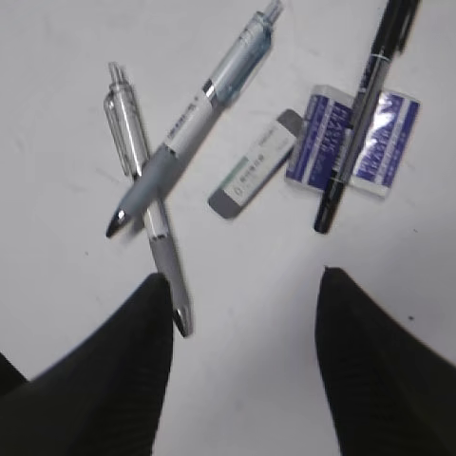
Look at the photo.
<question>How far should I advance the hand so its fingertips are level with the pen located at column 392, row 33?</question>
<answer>5.2 in along the approach axis.</answer>
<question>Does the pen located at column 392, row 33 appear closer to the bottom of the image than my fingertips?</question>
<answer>No.</answer>
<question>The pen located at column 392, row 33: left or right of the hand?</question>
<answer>That's right.</answer>
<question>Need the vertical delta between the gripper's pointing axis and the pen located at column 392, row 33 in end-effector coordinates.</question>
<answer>Target offset 2.3 in up.</answer>
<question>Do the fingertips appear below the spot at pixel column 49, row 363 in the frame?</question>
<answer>No.</answer>
